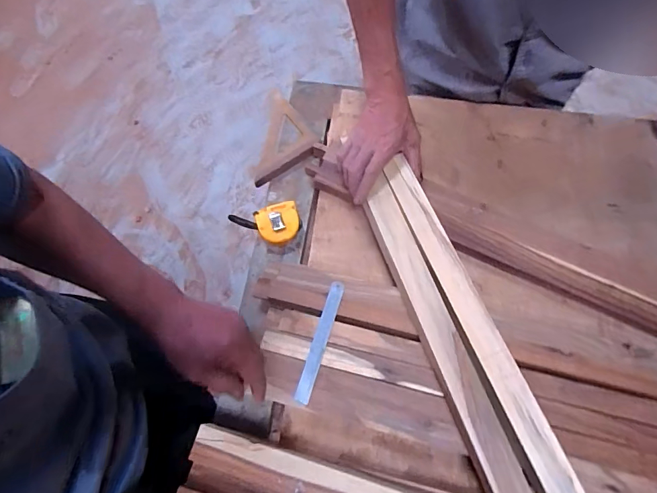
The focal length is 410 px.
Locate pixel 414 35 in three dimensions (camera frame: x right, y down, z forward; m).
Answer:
(0.138, -0.338, 0.660)

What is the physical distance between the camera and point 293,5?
5.888 feet

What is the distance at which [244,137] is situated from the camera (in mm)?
1564

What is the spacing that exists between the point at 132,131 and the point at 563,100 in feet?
4.872

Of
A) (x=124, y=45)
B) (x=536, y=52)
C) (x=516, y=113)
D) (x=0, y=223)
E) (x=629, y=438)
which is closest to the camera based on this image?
(x=0, y=223)

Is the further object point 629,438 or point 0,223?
point 629,438

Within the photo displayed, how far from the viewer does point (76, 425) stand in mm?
333

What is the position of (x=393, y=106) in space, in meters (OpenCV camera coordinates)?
(0.092, -0.198, 0.582)

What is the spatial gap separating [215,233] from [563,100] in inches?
42.58

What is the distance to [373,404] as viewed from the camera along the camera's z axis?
0.539 metres

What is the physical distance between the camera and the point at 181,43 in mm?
1722

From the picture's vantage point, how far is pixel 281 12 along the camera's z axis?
179.5 centimetres

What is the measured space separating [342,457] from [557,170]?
563mm

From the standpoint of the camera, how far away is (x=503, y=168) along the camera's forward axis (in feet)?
2.298

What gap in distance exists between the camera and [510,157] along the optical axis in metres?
0.706

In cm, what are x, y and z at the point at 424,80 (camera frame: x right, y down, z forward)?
(17.1, -29.4, 72.9)

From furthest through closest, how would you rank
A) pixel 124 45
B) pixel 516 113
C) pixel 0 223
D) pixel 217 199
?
pixel 124 45 → pixel 217 199 → pixel 516 113 → pixel 0 223

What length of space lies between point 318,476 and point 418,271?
0.924 ft

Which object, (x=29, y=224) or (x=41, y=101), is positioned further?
(x=41, y=101)

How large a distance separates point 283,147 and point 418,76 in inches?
10.58

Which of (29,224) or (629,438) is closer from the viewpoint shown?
(29,224)

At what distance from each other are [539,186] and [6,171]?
698mm

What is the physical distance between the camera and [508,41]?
0.596m
